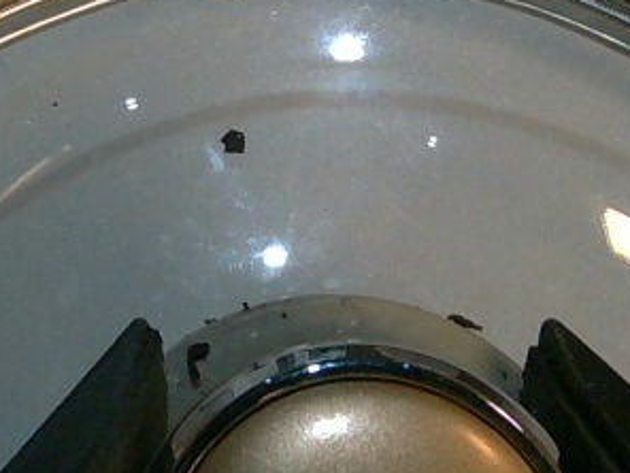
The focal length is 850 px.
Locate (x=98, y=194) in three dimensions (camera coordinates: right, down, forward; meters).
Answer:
(-0.044, -0.008, 0.171)

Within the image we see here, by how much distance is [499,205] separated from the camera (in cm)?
17.3

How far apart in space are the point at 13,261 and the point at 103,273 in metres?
0.02

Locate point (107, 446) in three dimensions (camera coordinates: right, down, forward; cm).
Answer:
(-1.8, 1.8, 7.4)

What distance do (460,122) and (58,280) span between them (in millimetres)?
88

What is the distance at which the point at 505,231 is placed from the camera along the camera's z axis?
17.2 centimetres

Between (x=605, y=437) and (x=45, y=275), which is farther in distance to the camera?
(x=45, y=275)

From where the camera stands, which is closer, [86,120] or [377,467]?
[377,467]

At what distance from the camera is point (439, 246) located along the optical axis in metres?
0.17

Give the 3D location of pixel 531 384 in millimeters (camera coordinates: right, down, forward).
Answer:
(23, 16, 96)

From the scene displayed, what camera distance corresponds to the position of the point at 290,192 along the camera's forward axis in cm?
17.5

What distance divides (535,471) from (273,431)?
0.079 ft

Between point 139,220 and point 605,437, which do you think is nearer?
point 605,437

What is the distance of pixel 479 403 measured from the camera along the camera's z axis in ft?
0.27

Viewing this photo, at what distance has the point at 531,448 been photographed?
0.266ft

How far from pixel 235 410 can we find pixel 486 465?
0.02 metres

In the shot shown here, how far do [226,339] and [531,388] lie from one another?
1.32 inches

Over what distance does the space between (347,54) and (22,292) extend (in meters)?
0.08

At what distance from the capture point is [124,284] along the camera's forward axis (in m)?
0.17

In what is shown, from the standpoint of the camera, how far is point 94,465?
0.07m

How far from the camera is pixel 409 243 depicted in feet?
0.56
